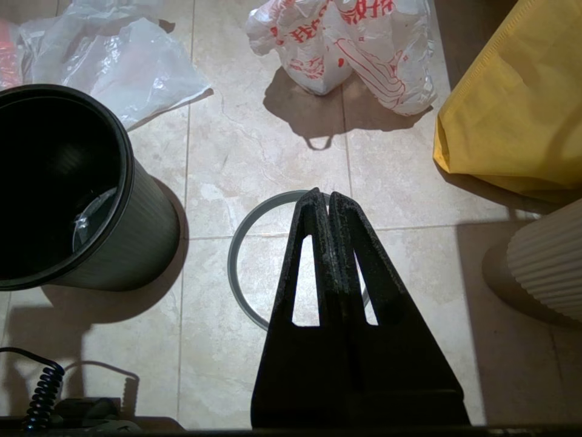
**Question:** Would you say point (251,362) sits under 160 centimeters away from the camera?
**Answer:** yes

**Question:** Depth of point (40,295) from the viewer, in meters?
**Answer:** 0.682 meters

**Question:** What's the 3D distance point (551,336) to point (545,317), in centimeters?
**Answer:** 4.7 centimeters

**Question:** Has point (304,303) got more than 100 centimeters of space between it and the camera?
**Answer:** no

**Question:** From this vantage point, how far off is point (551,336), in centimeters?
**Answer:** 62.6 centimeters

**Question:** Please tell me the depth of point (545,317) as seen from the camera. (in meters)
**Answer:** 0.608 meters

